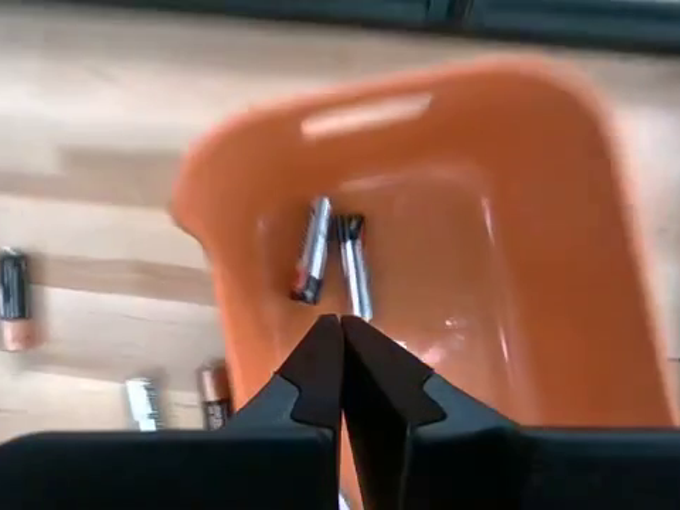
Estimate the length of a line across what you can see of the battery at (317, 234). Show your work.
Actual size ~ 5.0 cm
Edges: (303, 302), (326, 197)
Apparent size = sqrt((326 - 303)**2 + (302 - 197)**2) = 107 px
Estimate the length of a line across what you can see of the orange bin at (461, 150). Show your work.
Actual size ~ 14.6 cm
Edges: (223, 321), (632, 227)
Apparent size = sqrt((632 - 223)**2 + (321 - 227)**2) = 420 px
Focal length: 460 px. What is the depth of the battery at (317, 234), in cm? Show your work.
Distance from the camera = focal length * actual size / apparent size = 460 * 5.0 / 107 = 21.5 cm
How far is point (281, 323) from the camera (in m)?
0.223
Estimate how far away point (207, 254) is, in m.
0.173
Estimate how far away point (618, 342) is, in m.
0.166
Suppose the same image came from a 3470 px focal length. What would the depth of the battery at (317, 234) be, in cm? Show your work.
Distance from the camera = focal length * actual size / apparent size = 3470 * 5.0 / 107 = 162.1 cm
